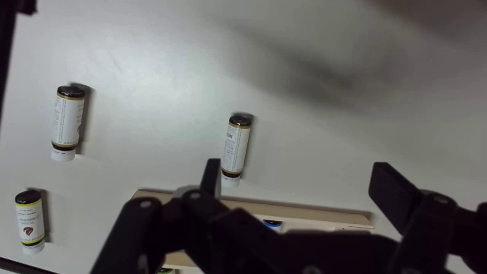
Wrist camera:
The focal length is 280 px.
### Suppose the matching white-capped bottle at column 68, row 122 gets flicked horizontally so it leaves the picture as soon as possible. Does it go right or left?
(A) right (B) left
B

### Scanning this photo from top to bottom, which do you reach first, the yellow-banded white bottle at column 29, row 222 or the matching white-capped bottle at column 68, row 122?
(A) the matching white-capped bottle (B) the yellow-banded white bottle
A

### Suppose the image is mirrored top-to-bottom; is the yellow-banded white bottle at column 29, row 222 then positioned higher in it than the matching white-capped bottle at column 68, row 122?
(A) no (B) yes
B

